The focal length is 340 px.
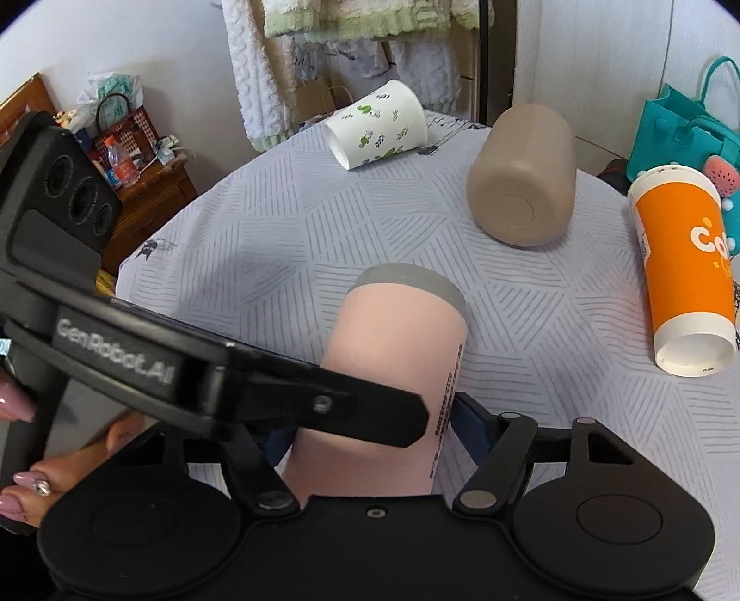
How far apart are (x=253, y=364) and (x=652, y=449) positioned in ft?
0.671

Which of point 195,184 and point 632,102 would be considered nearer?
point 632,102

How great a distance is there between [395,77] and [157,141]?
2.780 ft

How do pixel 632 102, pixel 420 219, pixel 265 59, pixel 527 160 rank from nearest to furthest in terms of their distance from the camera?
pixel 527 160 < pixel 420 219 < pixel 632 102 < pixel 265 59

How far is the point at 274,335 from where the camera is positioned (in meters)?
0.205

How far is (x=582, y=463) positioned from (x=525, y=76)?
0.873 m

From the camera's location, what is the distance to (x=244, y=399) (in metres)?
0.067

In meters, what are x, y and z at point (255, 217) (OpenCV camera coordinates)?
(-0.101, -0.091, 0.274)

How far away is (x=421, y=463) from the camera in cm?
10.2

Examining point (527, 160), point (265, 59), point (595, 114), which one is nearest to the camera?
point (527, 160)

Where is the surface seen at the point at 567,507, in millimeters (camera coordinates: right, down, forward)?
(36, 34, 50)

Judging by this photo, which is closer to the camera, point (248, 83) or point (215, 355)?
point (215, 355)

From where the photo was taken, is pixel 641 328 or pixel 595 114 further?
pixel 595 114

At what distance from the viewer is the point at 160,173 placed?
77.2cm

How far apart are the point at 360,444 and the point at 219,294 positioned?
0.587ft

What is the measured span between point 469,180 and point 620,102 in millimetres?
669

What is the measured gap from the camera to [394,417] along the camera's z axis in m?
0.095

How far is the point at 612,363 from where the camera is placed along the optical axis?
0.168 meters

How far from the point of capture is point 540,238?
0.659ft

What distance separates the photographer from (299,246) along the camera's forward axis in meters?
0.246

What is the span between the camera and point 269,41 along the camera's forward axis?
59.6 cm

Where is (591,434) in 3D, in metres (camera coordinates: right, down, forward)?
(0.059, 0.030, 0.077)

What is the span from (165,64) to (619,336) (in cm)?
142.8
